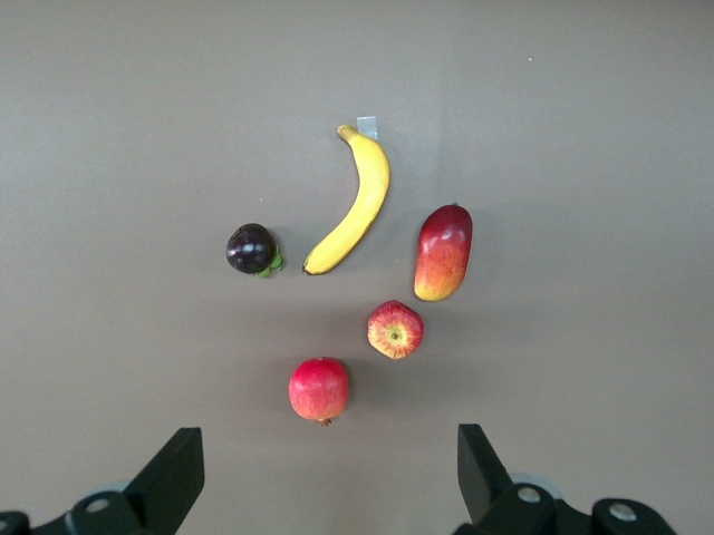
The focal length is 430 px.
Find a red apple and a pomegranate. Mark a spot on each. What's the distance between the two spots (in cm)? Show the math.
Red apple: at (395, 328), depth ≈ 51.7 cm
Pomegranate: at (318, 387), depth ≈ 52.1 cm
Offset in the image plane ≈ 11.7 cm
Depth offset = 52.1 − 51.7 = 0.4 cm
Straight-line distance = √(offset in the image plane² + depth offset²) = √(11.7² + 0.4²) = 11.7 cm
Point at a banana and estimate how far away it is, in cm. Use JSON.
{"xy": [336, 245], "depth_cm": 52.7}
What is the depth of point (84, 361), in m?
0.601
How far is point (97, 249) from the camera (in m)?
0.578
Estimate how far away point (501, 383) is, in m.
0.581
